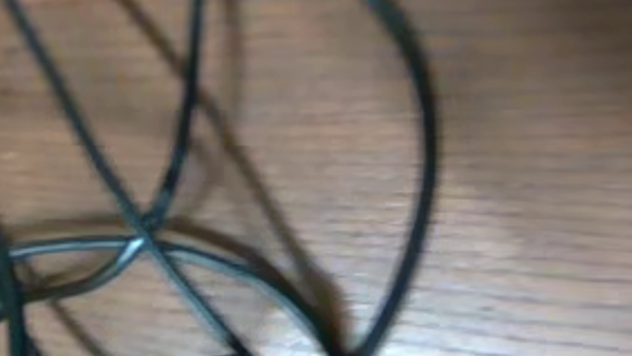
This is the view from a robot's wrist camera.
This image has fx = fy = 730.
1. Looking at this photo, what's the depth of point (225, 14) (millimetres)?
~219 mm
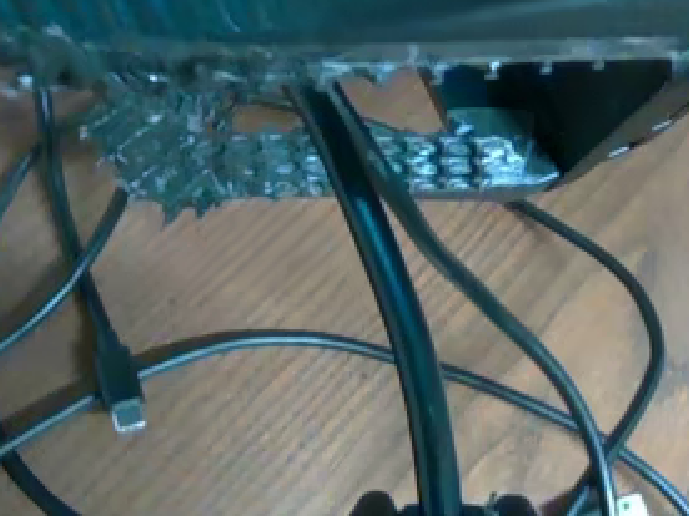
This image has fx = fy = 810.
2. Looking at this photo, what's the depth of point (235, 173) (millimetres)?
~145 mm
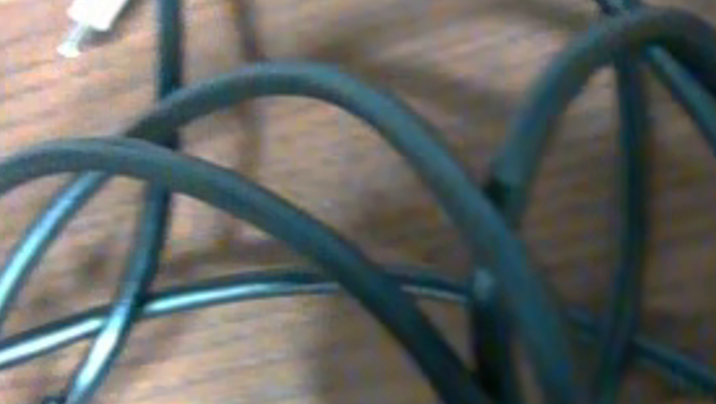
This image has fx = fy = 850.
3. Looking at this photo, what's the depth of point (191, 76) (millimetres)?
~163 mm
